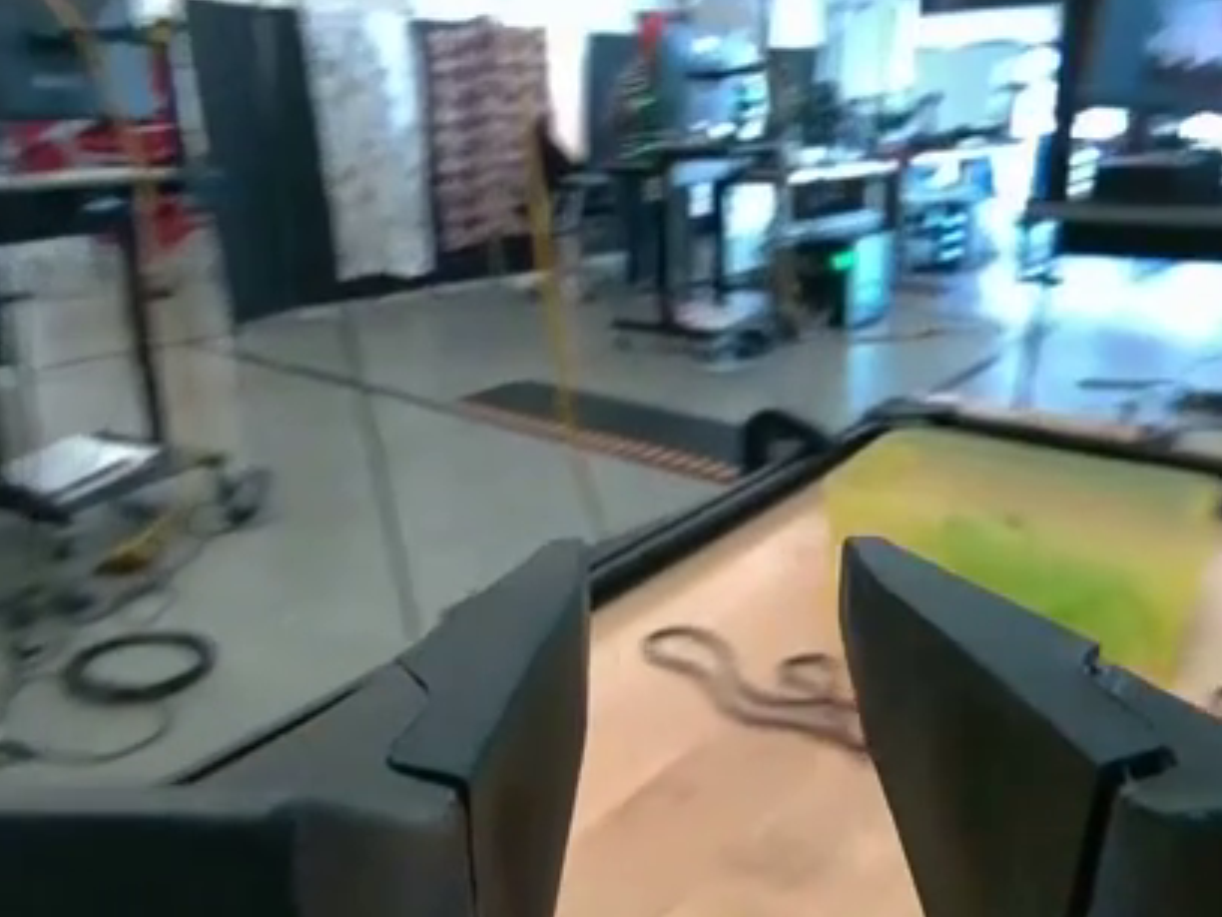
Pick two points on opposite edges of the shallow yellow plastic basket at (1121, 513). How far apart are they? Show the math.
Actual span ≈ 18.9 cm
Opposite edges: (835, 474), (1199, 585)
Span in the image = √((1199 − 835)² + (585 − 474)²) = 381 px
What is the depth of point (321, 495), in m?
3.012
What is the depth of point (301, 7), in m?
4.936
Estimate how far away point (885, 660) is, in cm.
9.2
